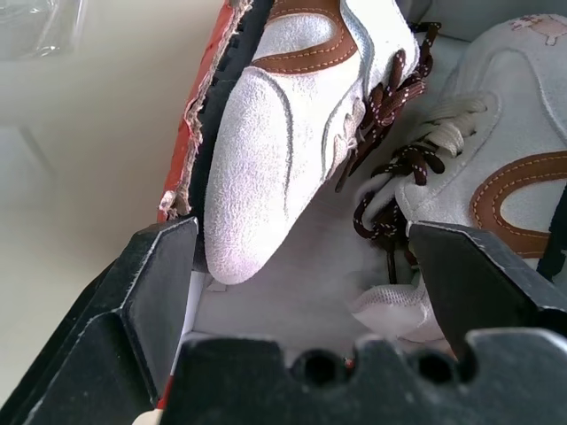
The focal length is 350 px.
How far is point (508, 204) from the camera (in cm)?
12.1
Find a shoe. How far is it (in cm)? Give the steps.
Pixel: (483, 166)
Edge pixels: (415, 133), (548, 235)
Span in the image = √((548 - 415)² + (235 - 133)²) = 168 px
Actual span ≈ 6.4 cm
Distance = focal length × actual span / span in the image = 350 × 6.4 / 168 = 13.3 cm
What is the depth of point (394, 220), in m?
0.140
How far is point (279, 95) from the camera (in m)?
0.103
